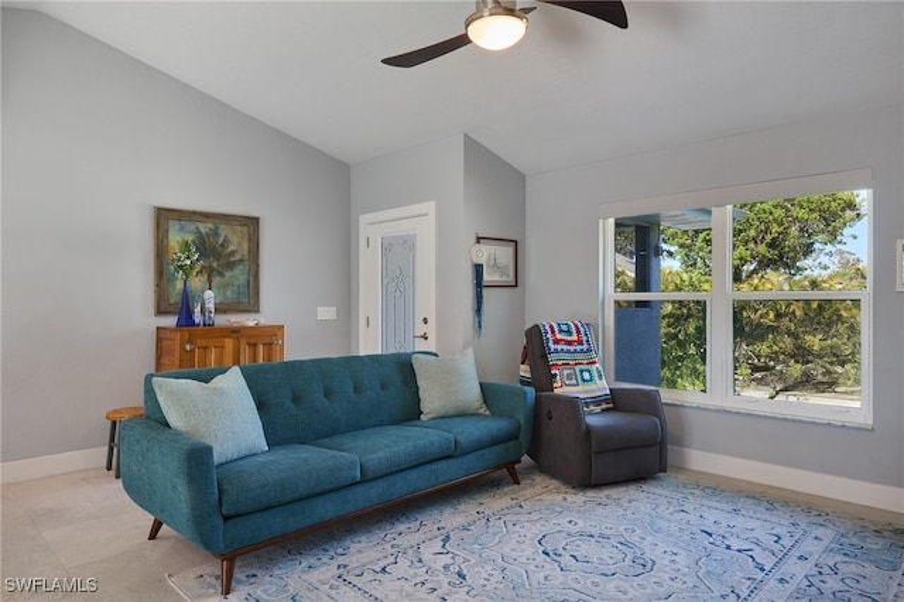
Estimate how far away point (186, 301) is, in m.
4.559
